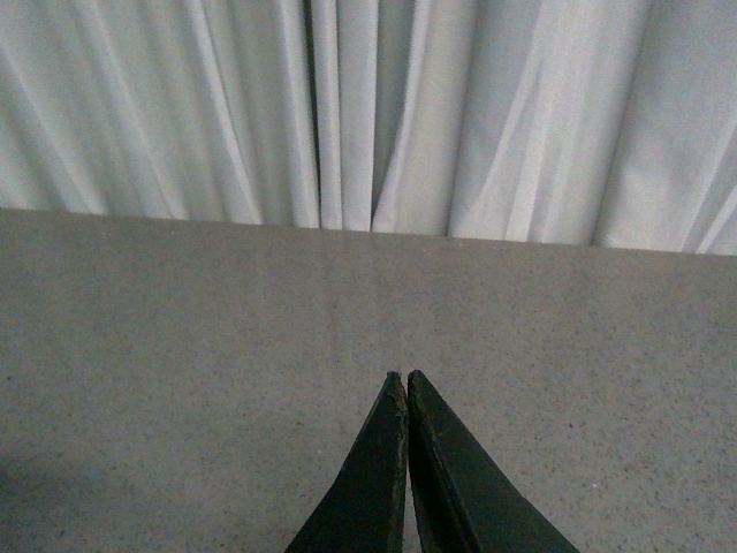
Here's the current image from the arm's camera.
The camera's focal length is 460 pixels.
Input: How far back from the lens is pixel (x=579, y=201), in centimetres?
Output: 58 centimetres
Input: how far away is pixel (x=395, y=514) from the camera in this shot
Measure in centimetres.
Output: 6 centimetres
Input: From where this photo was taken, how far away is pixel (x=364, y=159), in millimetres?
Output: 564 millimetres
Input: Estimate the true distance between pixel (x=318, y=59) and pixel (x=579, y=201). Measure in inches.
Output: 14 inches
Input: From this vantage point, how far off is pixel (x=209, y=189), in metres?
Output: 0.69 metres
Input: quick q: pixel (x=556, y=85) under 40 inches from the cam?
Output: yes
